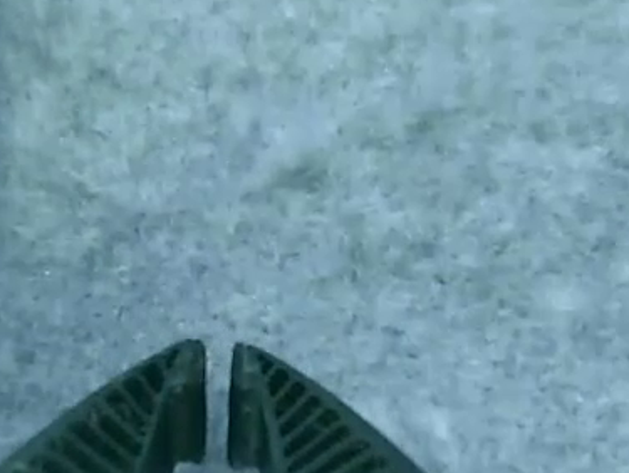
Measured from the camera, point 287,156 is 13.2 centimetres away.
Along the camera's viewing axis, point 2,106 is 13.0 centimetres out.
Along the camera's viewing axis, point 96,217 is 13.0 centimetres out.
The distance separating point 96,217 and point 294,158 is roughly 3.6 centimetres.
